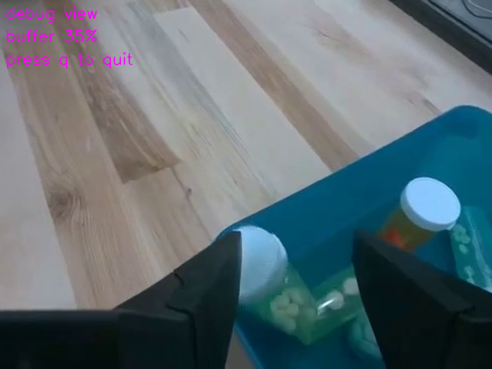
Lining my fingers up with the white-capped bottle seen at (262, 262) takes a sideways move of 1.2 centimetres to the left.
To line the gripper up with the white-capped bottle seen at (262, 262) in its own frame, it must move 1.0 centimetres down.
